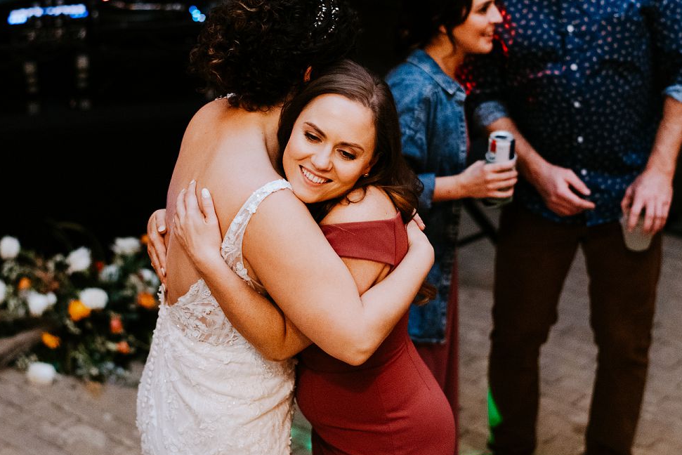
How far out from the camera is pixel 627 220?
3.12 m

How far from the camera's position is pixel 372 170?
2.23m

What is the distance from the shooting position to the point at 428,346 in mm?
3039

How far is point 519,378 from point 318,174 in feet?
5.46

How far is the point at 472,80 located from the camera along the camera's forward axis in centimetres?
326

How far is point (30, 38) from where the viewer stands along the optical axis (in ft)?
15.6

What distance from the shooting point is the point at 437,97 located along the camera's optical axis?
114 inches

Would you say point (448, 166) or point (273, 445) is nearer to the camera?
point (273, 445)

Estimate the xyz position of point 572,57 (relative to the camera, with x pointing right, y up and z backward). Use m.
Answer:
(0.71, 0.52, -3.06)

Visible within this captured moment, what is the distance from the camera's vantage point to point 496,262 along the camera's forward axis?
3461 millimetres

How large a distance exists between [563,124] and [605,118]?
128mm

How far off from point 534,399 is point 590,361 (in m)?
1.05

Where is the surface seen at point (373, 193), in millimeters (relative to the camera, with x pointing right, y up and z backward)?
(72, 76, -2216)

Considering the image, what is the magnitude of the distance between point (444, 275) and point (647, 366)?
855mm

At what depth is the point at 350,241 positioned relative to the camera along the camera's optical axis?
83.8 inches

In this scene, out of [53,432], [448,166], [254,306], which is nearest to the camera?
[254,306]

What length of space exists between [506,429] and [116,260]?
2.07 metres

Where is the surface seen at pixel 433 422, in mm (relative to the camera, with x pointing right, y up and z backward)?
(213, -451, -2305)

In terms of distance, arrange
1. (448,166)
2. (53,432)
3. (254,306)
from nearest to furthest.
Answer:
(254,306), (448,166), (53,432)

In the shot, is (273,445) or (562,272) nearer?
(273,445)

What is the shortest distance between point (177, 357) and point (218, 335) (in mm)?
134

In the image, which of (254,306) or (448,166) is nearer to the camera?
(254,306)

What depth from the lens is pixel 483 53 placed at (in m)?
3.00
